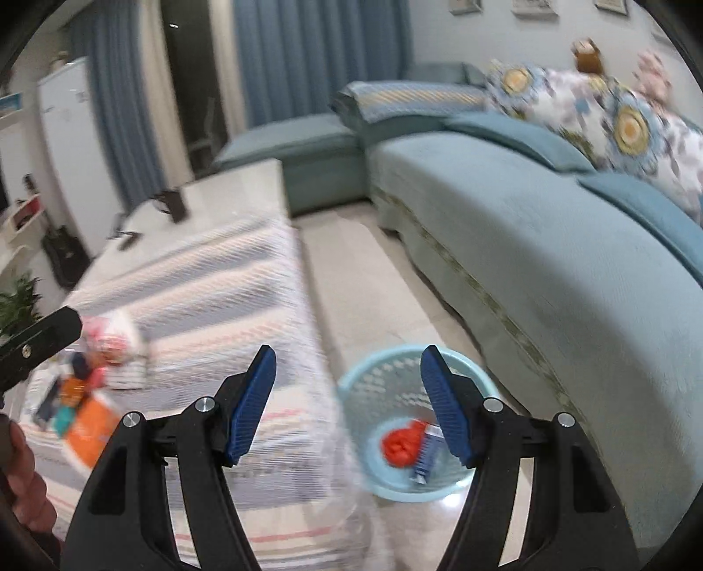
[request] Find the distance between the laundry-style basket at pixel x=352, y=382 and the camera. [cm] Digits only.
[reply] 43.5
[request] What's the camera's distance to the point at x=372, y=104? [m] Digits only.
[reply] 0.931
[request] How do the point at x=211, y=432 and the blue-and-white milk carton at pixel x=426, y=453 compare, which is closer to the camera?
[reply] point at x=211, y=432
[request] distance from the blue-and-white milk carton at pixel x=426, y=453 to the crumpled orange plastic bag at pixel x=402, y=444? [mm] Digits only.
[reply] 49
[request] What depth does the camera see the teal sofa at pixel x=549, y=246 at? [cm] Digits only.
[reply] 39.2
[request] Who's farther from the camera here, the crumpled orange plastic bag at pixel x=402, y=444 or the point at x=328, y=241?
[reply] point at x=328, y=241
